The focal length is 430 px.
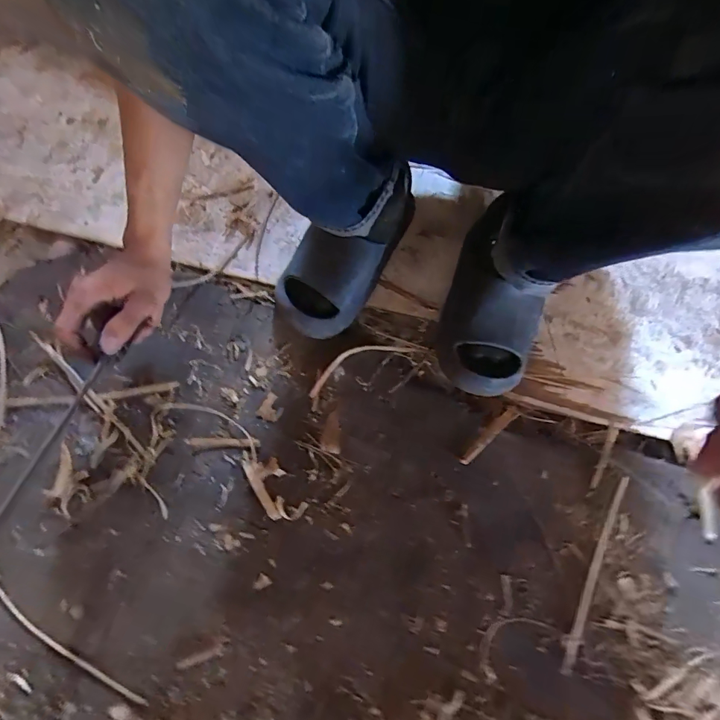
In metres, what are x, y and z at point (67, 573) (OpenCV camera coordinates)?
(-0.335, 0.245, 0.492)

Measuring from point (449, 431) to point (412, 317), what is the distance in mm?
170

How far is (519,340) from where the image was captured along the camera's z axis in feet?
1.742

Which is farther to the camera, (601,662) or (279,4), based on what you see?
(601,662)

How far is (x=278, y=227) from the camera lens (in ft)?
2.111

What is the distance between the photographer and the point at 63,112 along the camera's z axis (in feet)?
2.324

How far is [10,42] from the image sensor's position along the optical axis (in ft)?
2.498

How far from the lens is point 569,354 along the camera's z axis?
1.907 feet

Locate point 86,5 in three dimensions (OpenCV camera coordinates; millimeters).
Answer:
(-110, -143, 173)

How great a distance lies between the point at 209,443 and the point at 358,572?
23.5 cm

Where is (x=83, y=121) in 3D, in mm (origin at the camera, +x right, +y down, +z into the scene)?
(-450, -388, 700)

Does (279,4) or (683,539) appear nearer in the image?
(279,4)

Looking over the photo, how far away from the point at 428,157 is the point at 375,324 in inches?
8.75

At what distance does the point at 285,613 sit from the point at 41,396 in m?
0.409

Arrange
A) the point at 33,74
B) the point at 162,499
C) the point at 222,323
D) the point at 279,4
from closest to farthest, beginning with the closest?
the point at 279,4 < the point at 162,499 < the point at 222,323 < the point at 33,74

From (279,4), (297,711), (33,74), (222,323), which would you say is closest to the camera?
(279,4)

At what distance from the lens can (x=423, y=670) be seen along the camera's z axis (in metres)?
0.449

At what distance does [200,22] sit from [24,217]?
621 millimetres

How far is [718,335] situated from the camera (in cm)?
57.6

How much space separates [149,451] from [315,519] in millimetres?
216

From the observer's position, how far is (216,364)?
568mm

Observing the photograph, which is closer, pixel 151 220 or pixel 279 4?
pixel 279 4

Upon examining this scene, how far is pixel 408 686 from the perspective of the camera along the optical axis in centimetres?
44.6
